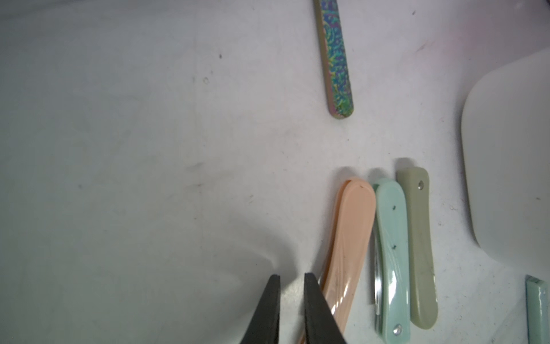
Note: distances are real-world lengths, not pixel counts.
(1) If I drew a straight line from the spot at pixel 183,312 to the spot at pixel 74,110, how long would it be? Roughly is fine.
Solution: 3 inches
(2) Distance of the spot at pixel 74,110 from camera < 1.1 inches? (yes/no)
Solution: no
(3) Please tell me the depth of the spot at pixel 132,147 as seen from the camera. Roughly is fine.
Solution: 3 inches
